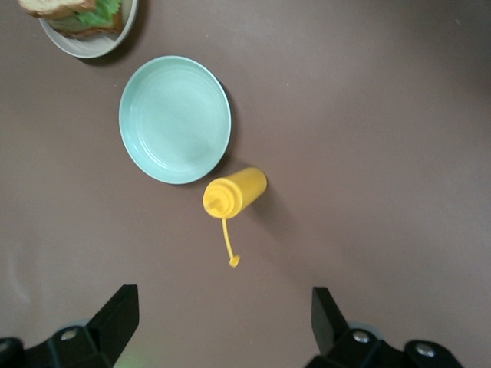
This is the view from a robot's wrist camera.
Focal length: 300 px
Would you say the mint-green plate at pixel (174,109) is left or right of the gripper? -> left
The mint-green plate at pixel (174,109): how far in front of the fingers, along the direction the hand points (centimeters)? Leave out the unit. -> 34.3
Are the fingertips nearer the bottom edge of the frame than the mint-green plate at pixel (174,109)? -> yes
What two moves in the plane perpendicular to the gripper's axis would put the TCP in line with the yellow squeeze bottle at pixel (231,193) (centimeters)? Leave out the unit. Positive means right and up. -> (-0.5, 3.1)
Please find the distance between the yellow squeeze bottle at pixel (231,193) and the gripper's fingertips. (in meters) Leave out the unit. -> 0.174
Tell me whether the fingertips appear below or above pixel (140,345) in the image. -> above
